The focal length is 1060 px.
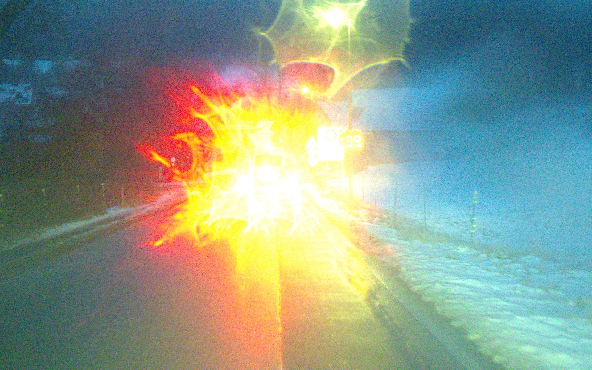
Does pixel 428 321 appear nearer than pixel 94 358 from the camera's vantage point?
No

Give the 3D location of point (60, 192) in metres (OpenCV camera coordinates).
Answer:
(-7.72, 0.38, 34.92)

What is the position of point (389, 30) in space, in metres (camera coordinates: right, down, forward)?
(4.51, -7.03, 49.74)

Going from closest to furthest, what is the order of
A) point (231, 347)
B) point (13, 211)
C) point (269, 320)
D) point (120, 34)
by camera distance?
point (231, 347)
point (269, 320)
point (13, 211)
point (120, 34)

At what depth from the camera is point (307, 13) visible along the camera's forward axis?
49701mm

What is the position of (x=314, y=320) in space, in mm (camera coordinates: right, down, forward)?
(191, 1264, 9673)

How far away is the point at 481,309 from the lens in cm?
1013

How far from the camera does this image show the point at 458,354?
7.99 metres

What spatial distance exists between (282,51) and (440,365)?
43.3 m

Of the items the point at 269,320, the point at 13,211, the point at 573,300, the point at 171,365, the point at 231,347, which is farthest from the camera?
the point at 13,211

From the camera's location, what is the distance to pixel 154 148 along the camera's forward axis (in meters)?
50.3

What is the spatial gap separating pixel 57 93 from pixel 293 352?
30772 mm

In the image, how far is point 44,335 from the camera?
8.88 metres

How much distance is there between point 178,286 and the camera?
1237 centimetres

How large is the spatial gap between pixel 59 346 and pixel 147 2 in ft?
81.2

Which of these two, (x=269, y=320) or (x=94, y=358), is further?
(x=269, y=320)

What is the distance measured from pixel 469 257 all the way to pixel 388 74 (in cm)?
3426

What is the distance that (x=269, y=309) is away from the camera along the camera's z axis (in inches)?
407

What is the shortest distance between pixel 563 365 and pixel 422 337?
1.91 meters

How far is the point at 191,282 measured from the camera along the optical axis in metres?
12.9

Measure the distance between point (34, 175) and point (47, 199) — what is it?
2.84 ft

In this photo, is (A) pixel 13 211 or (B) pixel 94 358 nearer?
(B) pixel 94 358

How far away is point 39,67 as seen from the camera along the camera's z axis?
21.9 meters
